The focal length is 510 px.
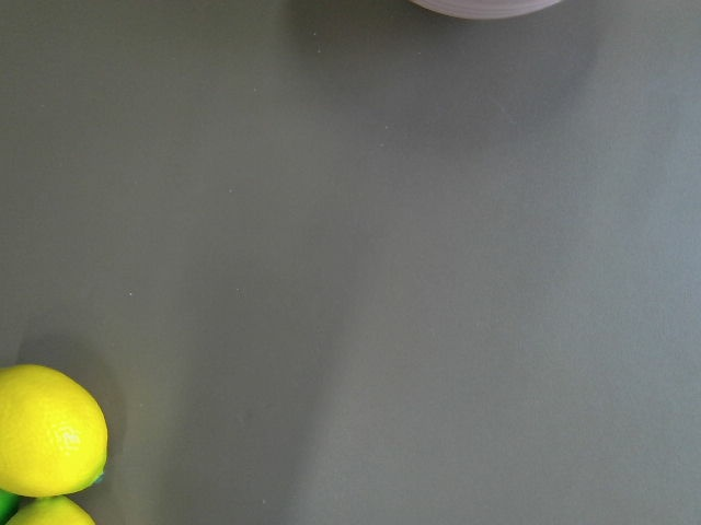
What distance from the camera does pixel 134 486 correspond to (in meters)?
0.33

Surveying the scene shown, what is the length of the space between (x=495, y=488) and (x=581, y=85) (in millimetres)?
261

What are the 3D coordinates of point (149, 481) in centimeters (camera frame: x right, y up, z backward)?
(-13.3, -14.6, -33.3)

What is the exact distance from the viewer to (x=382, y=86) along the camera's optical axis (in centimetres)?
32.7

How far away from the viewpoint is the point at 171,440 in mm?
332

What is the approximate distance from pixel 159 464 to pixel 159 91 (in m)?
0.25

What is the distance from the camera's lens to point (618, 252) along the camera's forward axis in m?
0.32

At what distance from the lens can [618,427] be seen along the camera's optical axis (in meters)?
0.32

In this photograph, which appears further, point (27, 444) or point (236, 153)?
point (236, 153)

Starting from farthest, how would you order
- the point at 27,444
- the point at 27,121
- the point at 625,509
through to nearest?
the point at 27,121 → the point at 625,509 → the point at 27,444

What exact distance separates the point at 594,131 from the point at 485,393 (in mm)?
179

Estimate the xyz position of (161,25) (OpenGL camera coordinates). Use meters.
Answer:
(-0.126, 0.156, -0.335)

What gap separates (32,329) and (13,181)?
10.1cm

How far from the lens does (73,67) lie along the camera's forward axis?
338mm

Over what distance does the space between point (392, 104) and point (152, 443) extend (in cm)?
27.1

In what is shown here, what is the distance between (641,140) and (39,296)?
15.86 inches

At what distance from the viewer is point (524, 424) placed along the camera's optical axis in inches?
12.58

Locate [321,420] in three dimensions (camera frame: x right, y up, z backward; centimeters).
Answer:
(-2.0, -10.3, -32.7)

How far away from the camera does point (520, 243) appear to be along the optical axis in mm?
321

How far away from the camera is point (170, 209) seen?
33.4 centimetres

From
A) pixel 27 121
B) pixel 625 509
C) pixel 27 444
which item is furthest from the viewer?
pixel 27 121

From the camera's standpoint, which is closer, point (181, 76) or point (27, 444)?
point (27, 444)
